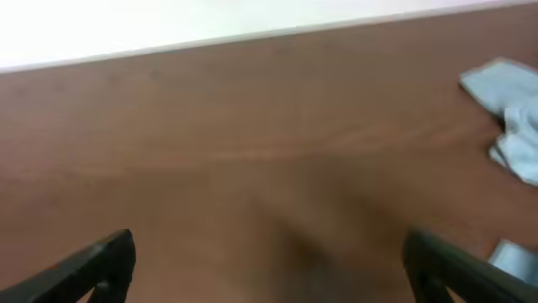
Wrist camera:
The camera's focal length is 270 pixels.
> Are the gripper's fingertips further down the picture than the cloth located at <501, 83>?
Yes.
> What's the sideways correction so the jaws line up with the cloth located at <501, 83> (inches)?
The left/right displacement of the cloth located at <501, 83> relative to the tool tip is 12.0 inches to the right.
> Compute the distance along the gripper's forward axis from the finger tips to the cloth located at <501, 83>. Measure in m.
The axial distance from the jaws to the cloth located at <501, 83> is 0.289 metres.
